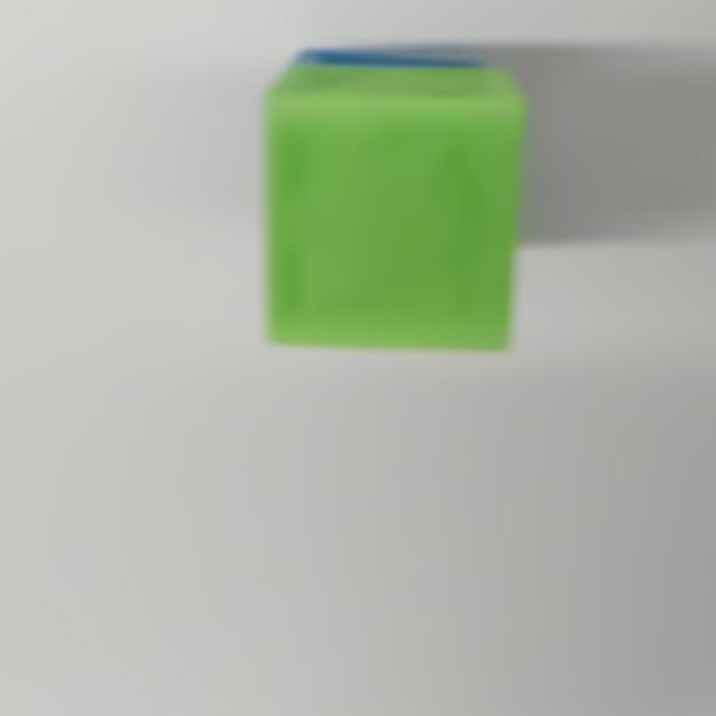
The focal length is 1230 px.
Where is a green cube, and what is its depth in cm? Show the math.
Location: (395, 159)
Edges: (268, 200), (517, 207)
Apparent size = √((517 - 268)² + (207 - 200)²) = 249 px
Physical size ≈ 5.1 cm
Depth = focal length · physical size / apparent size = 1230 · 5.1 / 249 = 25.2 cm
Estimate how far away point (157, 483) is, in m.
0.39
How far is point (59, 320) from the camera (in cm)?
37.2
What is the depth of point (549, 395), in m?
0.38
